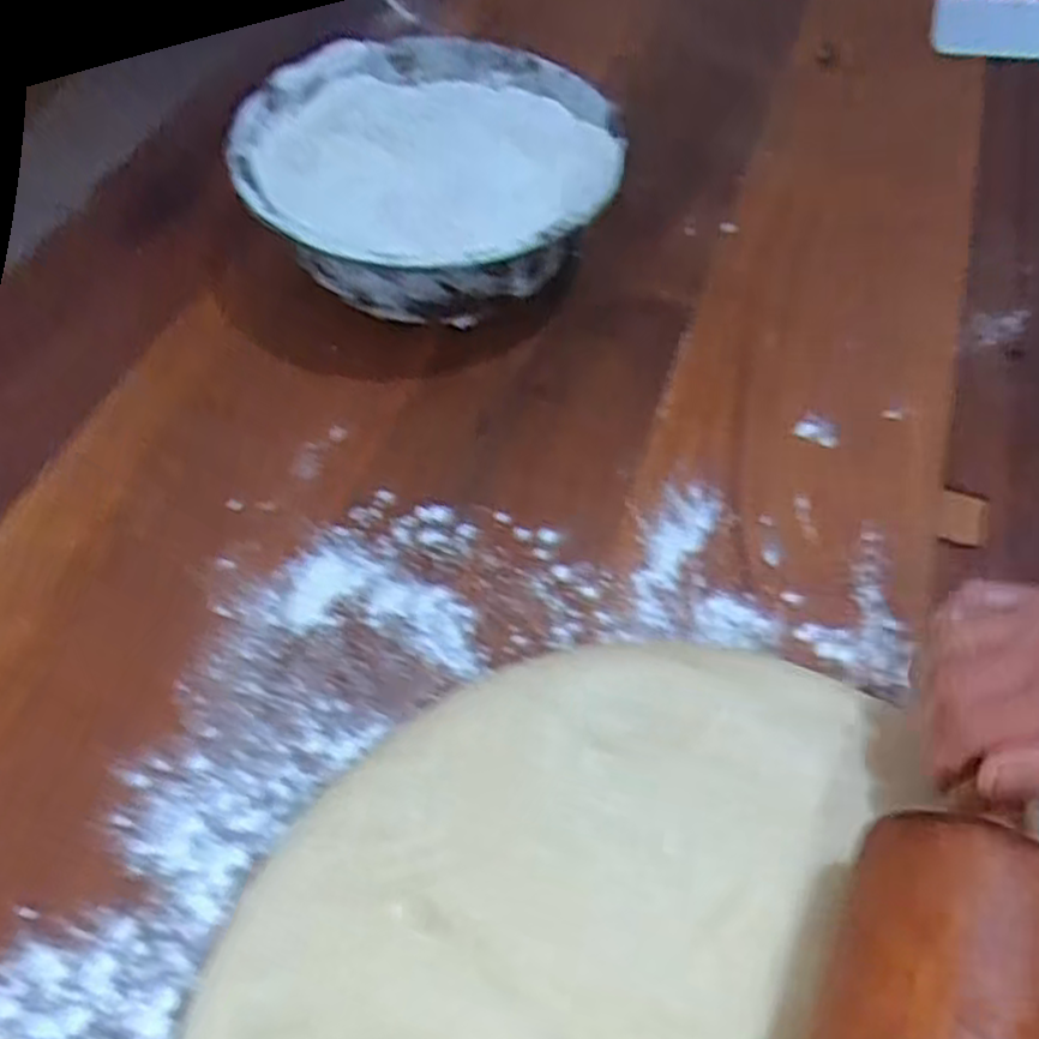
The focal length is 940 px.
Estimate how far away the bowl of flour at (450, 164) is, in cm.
57.3
